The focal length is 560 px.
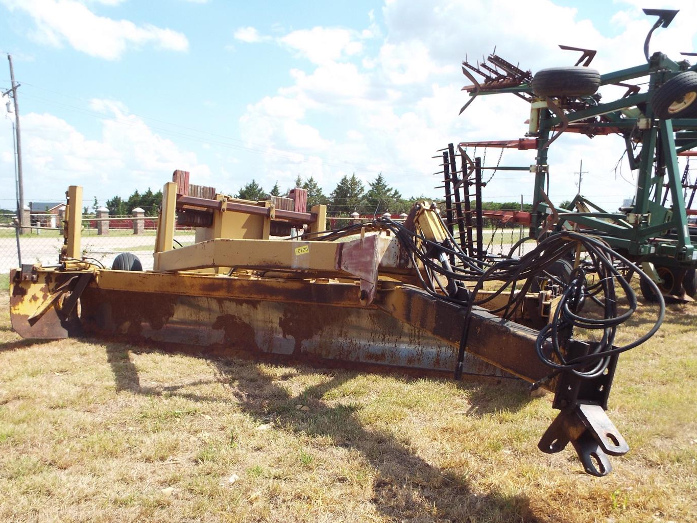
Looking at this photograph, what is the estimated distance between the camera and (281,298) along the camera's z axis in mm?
4967

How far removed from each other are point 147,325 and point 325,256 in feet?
7.83

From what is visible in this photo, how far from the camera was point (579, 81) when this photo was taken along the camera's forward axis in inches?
270

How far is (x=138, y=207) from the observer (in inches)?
1473

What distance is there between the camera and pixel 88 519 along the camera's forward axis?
2507 mm

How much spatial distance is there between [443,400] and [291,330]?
167 centimetres

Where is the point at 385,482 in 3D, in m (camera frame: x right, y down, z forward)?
(0.19, 1.14, 2.89)

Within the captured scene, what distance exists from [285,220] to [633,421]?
4.25 m

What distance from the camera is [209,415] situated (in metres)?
3.74

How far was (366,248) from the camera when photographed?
3.71m

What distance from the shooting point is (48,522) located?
247 cm

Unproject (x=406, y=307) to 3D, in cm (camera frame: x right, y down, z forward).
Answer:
(36, 29, 349)

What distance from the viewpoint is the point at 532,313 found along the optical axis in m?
4.40

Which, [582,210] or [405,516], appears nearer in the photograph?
[405,516]

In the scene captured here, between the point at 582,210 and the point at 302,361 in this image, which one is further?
the point at 582,210

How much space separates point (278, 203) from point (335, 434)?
371 cm

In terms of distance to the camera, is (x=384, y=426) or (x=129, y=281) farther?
(x=129, y=281)

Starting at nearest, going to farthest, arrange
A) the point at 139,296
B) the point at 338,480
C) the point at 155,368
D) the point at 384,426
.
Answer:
1. the point at 338,480
2. the point at 384,426
3. the point at 155,368
4. the point at 139,296

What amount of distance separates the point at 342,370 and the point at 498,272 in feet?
7.26

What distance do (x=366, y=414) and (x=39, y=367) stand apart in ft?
8.99

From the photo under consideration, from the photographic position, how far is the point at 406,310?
11.5 ft

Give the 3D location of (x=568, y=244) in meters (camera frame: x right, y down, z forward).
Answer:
(0.98, -0.08, 2.46)

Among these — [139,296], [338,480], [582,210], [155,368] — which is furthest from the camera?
[582,210]
